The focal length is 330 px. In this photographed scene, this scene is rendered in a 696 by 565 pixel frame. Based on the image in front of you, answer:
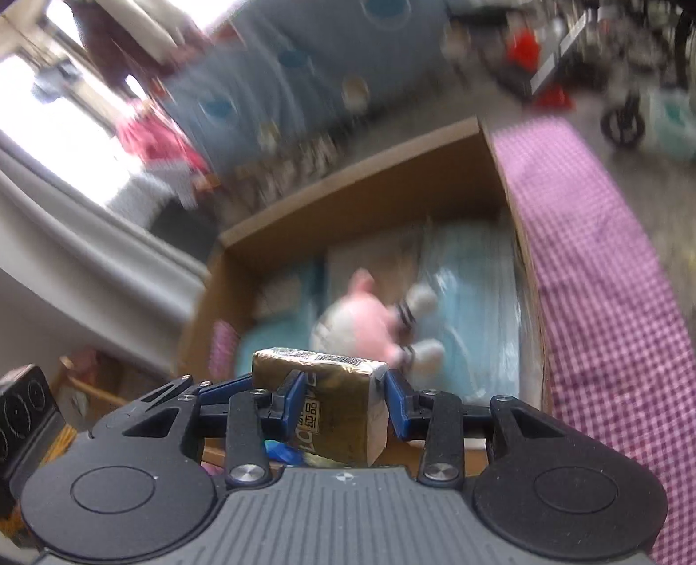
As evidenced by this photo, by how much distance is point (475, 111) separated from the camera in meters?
1.243

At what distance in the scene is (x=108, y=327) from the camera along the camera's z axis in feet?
3.278

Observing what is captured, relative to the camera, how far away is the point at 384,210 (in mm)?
340

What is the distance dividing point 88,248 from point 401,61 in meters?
1.526

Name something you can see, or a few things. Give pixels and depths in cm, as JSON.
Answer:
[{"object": "gold tissue pack", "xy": [334, 408], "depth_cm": 12.4}, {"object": "open cardboard box", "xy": [361, 195], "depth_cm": 33.0}, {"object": "purple checked cloth", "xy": [605, 261], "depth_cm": 24.0}]

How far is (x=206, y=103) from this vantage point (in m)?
1.529

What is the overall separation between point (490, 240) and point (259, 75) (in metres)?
1.609

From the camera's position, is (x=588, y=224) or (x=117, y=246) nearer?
(x=588, y=224)

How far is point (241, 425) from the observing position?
73 mm

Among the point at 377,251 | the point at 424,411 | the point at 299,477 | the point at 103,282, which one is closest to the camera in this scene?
the point at 299,477

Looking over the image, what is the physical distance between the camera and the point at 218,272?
42.9cm

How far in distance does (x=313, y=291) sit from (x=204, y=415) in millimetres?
335

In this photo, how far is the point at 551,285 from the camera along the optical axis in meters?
0.267

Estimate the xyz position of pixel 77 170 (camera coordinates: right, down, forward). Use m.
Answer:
(-1.625, -0.707, 1.415)

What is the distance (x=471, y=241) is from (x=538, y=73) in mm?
794

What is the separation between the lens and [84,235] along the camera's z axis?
0.915 meters

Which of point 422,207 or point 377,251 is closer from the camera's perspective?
point 422,207

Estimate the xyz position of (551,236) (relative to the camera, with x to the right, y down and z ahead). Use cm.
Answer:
(20.6, -4.9, 29.0)
